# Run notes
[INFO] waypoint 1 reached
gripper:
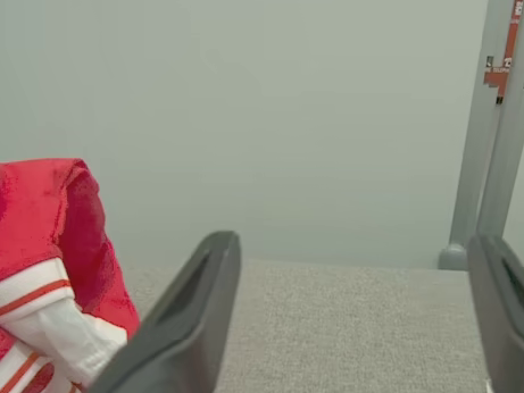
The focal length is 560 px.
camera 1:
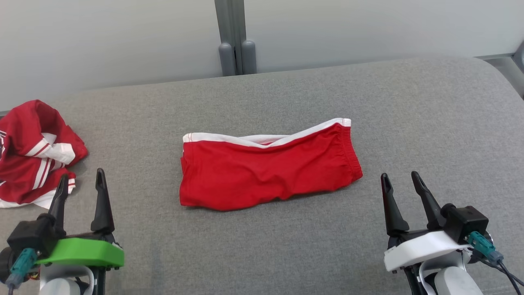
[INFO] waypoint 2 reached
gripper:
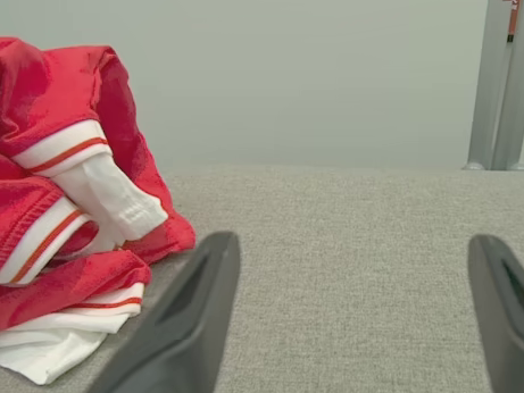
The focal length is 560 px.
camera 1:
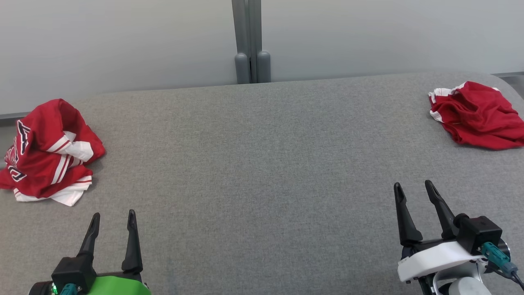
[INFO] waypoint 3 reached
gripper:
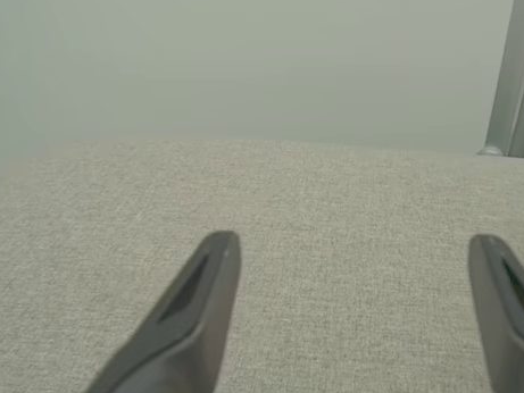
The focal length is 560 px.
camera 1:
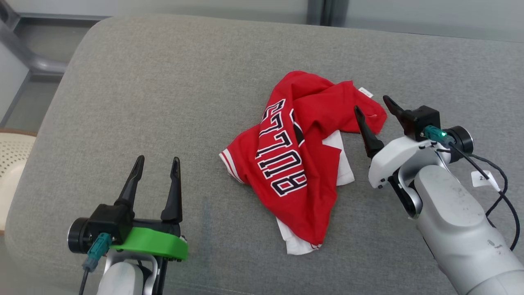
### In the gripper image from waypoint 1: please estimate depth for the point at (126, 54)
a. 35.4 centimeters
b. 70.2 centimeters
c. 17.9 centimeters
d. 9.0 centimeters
b. 70.2 centimeters

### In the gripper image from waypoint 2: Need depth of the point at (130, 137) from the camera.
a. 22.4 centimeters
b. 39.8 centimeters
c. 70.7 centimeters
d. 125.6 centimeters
b. 39.8 centimeters

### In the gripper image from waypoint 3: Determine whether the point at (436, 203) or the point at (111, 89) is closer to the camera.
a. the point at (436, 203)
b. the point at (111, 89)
a. the point at (436, 203)

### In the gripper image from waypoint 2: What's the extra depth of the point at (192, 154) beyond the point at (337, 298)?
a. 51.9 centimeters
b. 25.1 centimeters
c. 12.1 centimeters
a. 51.9 centimeters

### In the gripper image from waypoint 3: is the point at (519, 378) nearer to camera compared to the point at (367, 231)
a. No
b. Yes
b. Yes

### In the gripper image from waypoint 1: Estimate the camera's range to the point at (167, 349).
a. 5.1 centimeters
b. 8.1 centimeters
b. 8.1 centimeters

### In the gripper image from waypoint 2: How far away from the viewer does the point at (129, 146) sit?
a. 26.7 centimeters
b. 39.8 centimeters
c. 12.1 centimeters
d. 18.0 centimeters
b. 39.8 centimeters

